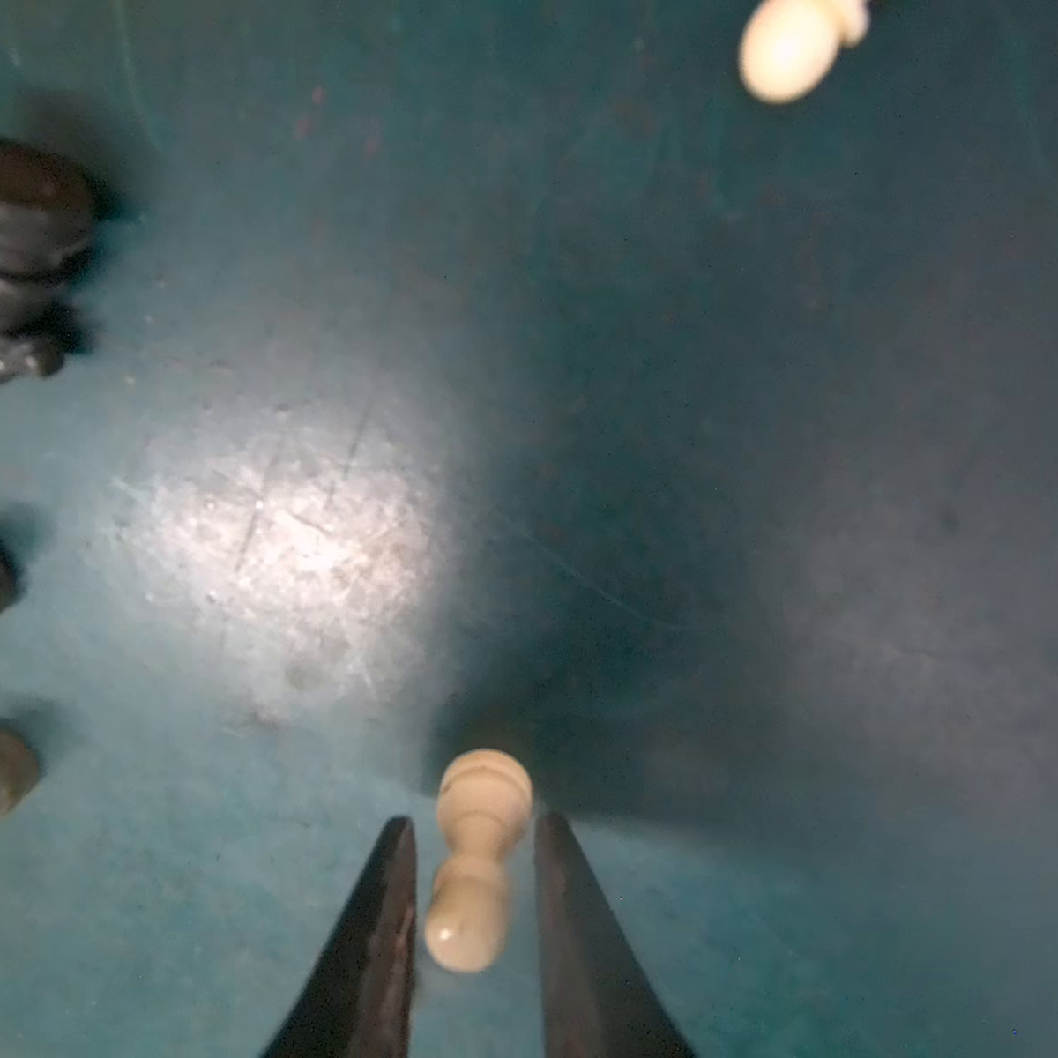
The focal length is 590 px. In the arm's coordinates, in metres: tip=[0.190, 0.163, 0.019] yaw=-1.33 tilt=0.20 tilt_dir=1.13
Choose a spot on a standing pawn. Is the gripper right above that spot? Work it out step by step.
Standing pawn: at (480, 851)
Spot straight below the gripper: (457, 859)
Gap right in the picture ~ 0.004 m
Gap up in the picture ~ 0.007 m
Picture right, in the arm's axes = (cos(yaw), sin(yaw)) = (cos(-1.33), sin(-1.33)) = (0.238, -0.971)
Picture up, in the arm's axes = (-sin(yaw), cos(yaw)) = (0.971, 0.238)
Move = gap right * picture right + gap up * picture up = 0.004 * (0.238, -0.971) + 0.007 * (0.971, 0.238) = (0.008, -0.002) m
Target = tip + move = (0.190, 0.163) + (0.008, -0.002) = (0.198, 0.161) m
Length of the move = sqrt(0.008**2 + (-0.002)**2) = 0.008 m
Lined up (within 0.02 m)? 0.008 < 0.02, so yes
